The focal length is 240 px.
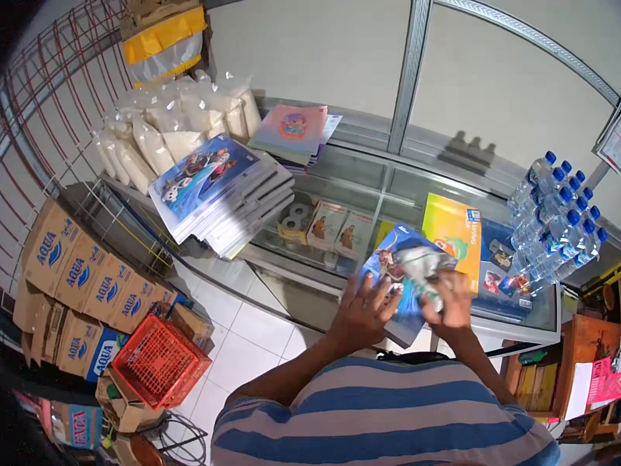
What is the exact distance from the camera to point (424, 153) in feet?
3.53

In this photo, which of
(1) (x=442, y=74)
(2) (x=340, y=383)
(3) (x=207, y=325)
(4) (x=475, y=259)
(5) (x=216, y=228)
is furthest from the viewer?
(3) (x=207, y=325)

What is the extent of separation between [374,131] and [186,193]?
3.663 feet

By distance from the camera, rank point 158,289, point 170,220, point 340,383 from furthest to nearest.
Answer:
point 158,289 > point 170,220 > point 340,383

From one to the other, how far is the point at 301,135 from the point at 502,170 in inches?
40.30

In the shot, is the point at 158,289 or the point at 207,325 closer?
the point at 158,289

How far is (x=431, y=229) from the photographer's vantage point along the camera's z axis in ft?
2.01

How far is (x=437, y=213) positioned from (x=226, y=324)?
1.46 m

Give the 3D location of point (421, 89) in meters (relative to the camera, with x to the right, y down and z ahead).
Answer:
(0.548, -0.733, 0.954)

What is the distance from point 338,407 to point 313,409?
1.26 inches

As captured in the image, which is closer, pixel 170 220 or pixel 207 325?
pixel 170 220

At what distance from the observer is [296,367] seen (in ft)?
1.23

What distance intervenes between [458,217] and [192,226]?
69.1cm

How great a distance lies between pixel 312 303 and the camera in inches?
50.22

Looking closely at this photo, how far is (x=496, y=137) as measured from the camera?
823mm

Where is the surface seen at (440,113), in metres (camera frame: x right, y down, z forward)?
(0.632, -0.594, 0.942)

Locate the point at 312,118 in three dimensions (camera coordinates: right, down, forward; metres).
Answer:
(0.001, -0.321, 0.620)

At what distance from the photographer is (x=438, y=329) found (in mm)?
345

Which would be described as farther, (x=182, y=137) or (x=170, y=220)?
(x=182, y=137)

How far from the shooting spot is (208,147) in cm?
45.8

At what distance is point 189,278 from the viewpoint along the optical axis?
1716mm

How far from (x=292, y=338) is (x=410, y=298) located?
46.10 inches

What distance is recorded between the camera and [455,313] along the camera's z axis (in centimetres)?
33.1
